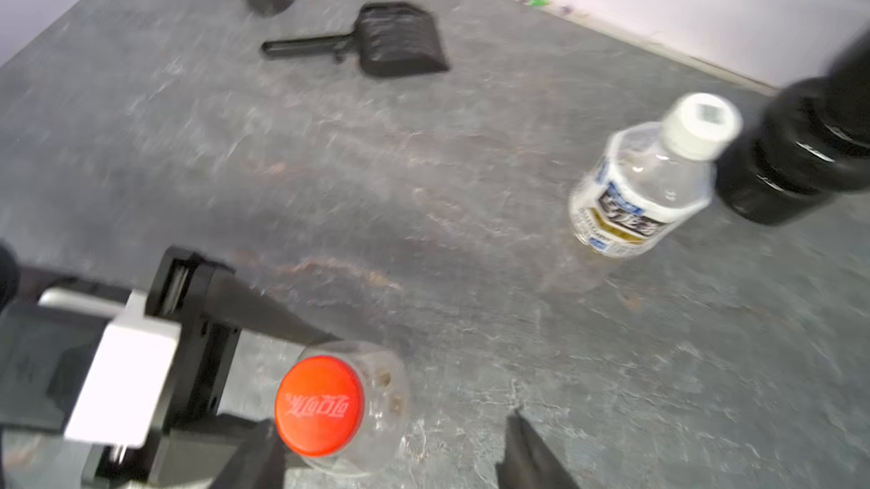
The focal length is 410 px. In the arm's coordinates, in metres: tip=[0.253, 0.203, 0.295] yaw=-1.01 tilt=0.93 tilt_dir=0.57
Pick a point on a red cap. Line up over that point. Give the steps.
Red cap: at (321, 399)
Spot straight below the gripper: (395, 439)
Error right in the image ~ -0.025 m
Error up in the image ~ 0.012 m
Image right, in the arm's axes = (cos(yaw), sin(yaw)) = (cos(-1.01), sin(-1.01)) = (0.532, -0.847)
Image up, in the arm's axes = (-sin(yaw), cos(yaw)) = (0.847, 0.532)
Move = error right * image right + error up * image up = -0.025 * (0.532, -0.847) + 0.012 * (0.847, 0.532) = (-0.003, 0.028) m
Goal = tip + move = (0.253, 0.203) + (-0.003, 0.028) = (0.250, 0.231) m
Length of the move = sqrt((-0.003)**2 + 0.028**2) = 0.028 m
Lined up already (within 0.02 m)? 0.028 >= 0.02, so no
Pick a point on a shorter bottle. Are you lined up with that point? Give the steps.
Shorter bottle: at (650, 183)
Spot straight below the gripper: (395, 439)
Error right in the image ~ 0.150 m
Error up in the image ~ 0.128 m
Image right, in the arm's axes = (cos(yaw), sin(yaw)) = (cos(-1.01), sin(-1.01)) = (0.532, -0.847)
Image up, in the arm's axes = (-sin(yaw), cos(yaw)) = (0.847, 0.532)
Move = error right * image right + error up * image up = 0.150 * (0.532, -0.847) + 0.128 * (0.847, 0.532) = (0.188, -0.059) m
Goal = tip + move = (0.253, 0.203) + (0.188, -0.059) = (0.441, 0.144) m
Length of the move = sqrt(0.188**2 + (-0.059)**2) = 0.197 m
Lined up (within 0.02 m)? 0.197 >= 0.02, so no
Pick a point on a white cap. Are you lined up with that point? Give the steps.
White cap: at (703, 120)
Spot straight below the gripper: (395, 439)
Error right in the image ~ 0.161 m
Error up in the image ~ 0.142 m
Image right, in the arm's axes = (cos(yaw), sin(yaw)) = (cos(-1.01), sin(-1.01)) = (0.532, -0.847)
Image up, in the arm's axes = (-sin(yaw), cos(yaw)) = (0.847, 0.532)
Move = error right * image right + error up * image up = 0.161 * (0.532, -0.847) + 0.142 * (0.847, 0.532) = (0.206, -0.061) m
Goal = tip + move = (0.253, 0.203) + (0.206, -0.061) = (0.459, 0.142) m
Length of the move = sqrt(0.206**2 + (-0.061)**2) = 0.215 m
Lined up (within 0.02 m)? 0.215 >= 0.02, so no
